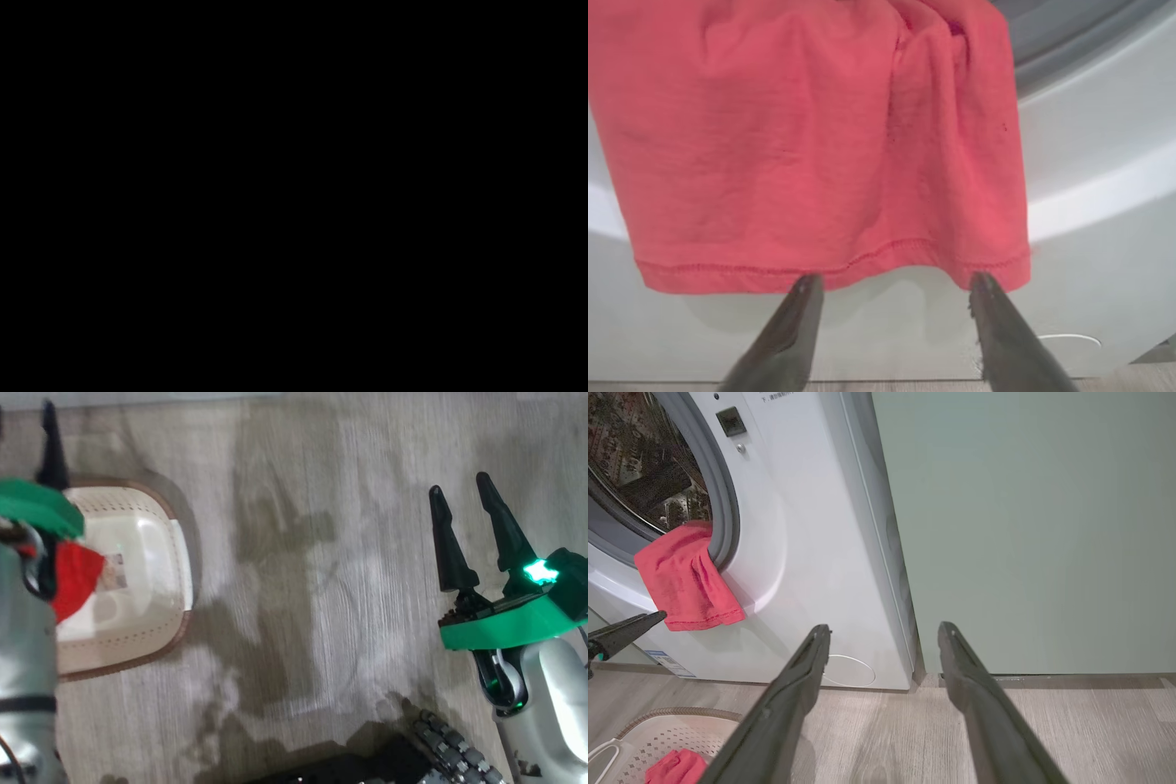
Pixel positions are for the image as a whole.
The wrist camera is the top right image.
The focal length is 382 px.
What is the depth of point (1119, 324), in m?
0.298
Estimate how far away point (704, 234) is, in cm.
16.9
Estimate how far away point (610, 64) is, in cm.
12.5
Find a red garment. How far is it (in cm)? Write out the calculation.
Position in the image: (801, 126)
Edges: (599, 133), (1020, 130)
Size in the image = sqrt((1020 - 599)^2 + (133 - 130)^2) = 421 px
Physical size ≈ 15.8 cm
Distance = focal length * physical size / size in the image = 382 * 15.8 / 421 = 14.3 cm
